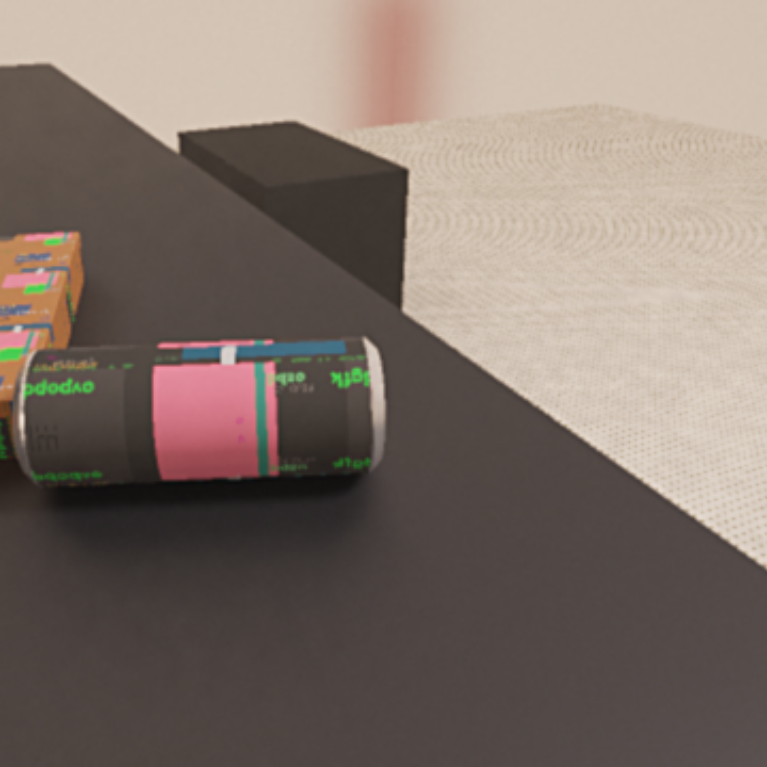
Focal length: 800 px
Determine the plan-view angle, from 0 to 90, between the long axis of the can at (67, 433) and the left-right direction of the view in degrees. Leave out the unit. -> 8
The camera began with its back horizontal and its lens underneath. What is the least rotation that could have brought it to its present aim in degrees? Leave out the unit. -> 61
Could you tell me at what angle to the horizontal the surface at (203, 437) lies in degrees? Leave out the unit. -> 81
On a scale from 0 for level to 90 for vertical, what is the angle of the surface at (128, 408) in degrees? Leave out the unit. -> 55
